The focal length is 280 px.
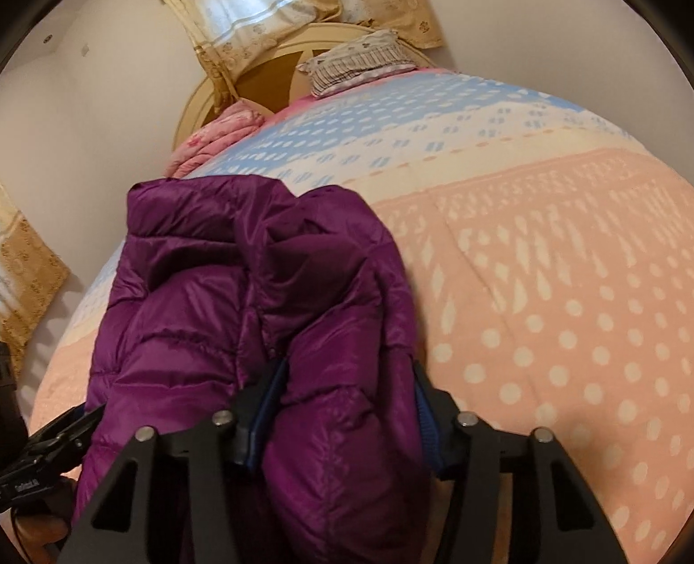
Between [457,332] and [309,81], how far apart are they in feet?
5.566

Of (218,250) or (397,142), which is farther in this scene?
(397,142)

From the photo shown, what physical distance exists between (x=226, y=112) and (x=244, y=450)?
69.34 inches

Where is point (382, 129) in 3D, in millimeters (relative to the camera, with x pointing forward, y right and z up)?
(389, 57, 245)

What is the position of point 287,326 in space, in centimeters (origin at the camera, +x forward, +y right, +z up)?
(11.2, -2.5, -1.8)

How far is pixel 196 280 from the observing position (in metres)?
0.132

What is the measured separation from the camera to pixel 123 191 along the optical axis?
1.628m

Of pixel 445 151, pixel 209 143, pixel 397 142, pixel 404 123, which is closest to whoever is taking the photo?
pixel 445 151

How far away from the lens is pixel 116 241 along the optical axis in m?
1.517

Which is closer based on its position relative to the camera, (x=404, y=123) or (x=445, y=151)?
(x=445, y=151)

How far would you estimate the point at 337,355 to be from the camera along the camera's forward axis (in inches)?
3.69

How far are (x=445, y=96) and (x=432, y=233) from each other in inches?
17.98

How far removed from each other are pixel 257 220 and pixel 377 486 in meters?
0.124

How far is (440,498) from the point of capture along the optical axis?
0.074 meters

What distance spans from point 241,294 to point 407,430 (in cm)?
10.0

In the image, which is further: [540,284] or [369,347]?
[540,284]

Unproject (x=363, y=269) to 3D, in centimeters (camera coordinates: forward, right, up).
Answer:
(11.6, 0.7, 0.5)

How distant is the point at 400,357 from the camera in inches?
4.02

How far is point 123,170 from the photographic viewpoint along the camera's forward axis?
1.568m

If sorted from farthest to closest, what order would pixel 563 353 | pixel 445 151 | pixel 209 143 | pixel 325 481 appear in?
pixel 209 143, pixel 445 151, pixel 563 353, pixel 325 481

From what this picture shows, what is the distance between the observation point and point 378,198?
0.782 ft

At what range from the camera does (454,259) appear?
15.6 cm

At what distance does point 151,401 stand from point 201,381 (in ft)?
0.086
